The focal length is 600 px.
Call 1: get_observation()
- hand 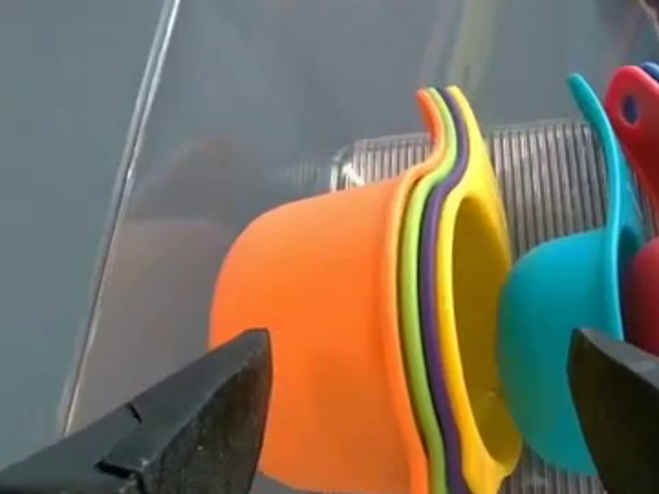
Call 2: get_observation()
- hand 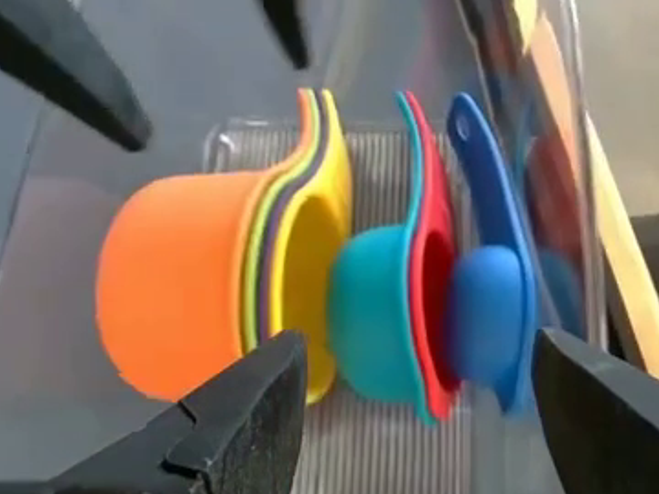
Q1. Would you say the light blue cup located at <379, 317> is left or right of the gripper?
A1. left

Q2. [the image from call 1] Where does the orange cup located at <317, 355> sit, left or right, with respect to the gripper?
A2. left

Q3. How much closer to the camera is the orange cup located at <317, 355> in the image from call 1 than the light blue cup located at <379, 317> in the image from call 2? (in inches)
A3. 2.1

